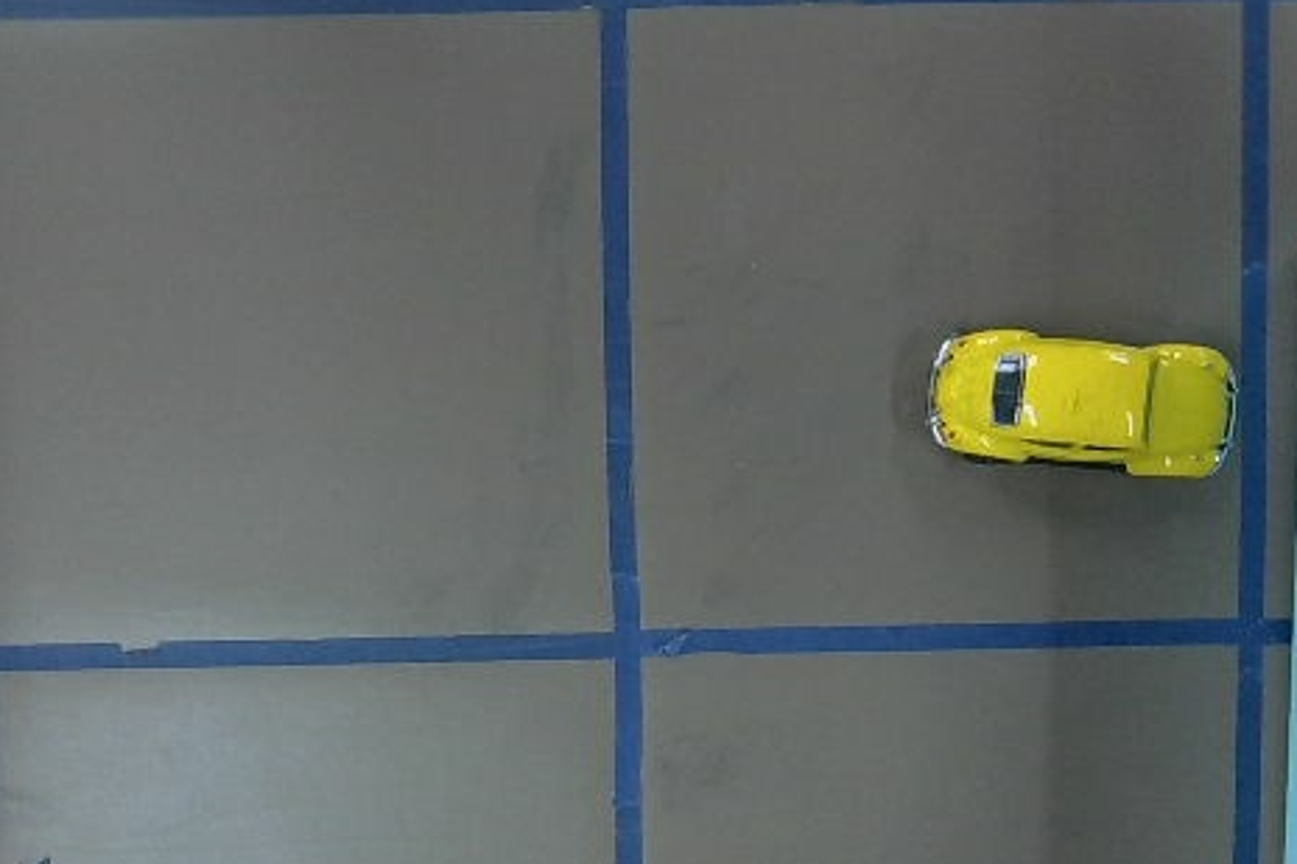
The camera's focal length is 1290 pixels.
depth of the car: 453 mm
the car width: 43 mm
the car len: 110 mm
